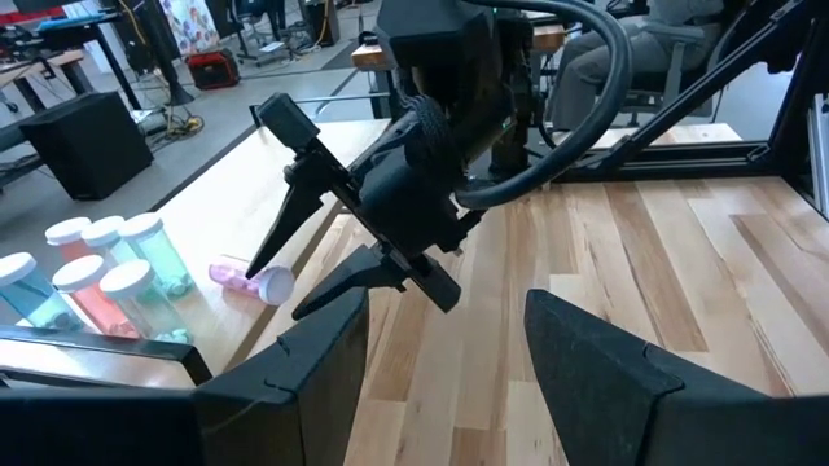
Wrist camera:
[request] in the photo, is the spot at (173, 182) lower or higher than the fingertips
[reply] higher
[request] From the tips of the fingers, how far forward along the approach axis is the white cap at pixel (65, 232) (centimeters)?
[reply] 16.8 cm
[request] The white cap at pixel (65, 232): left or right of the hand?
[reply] left
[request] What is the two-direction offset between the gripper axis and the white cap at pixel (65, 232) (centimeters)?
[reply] left by 25.0 cm, down by 3.8 cm
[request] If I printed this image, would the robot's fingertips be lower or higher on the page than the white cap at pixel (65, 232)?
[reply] lower
